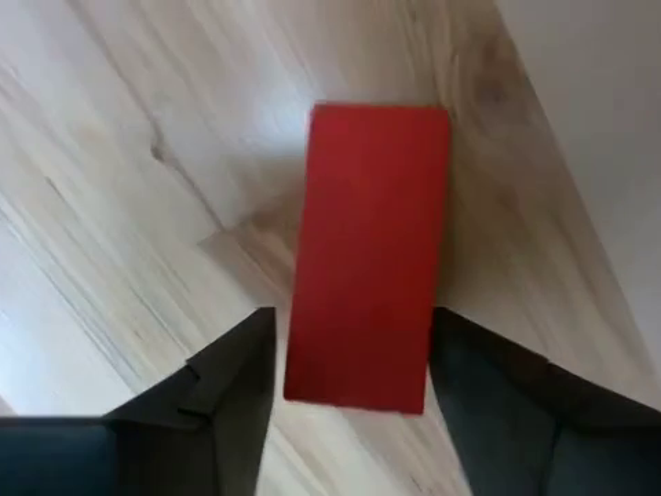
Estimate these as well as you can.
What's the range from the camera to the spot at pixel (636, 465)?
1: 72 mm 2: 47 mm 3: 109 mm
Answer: 2
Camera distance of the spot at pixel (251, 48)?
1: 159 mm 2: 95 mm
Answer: 2
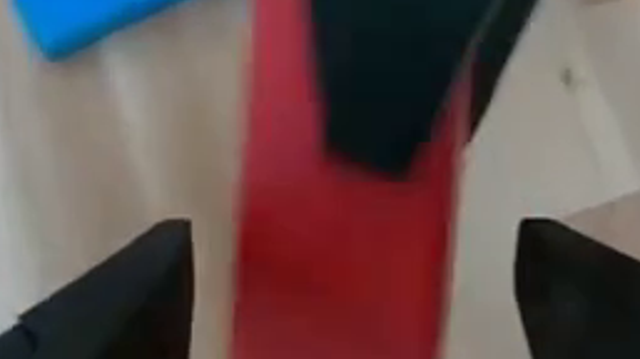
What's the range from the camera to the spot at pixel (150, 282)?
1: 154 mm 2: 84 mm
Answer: 2
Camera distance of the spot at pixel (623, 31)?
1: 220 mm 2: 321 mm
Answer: 2
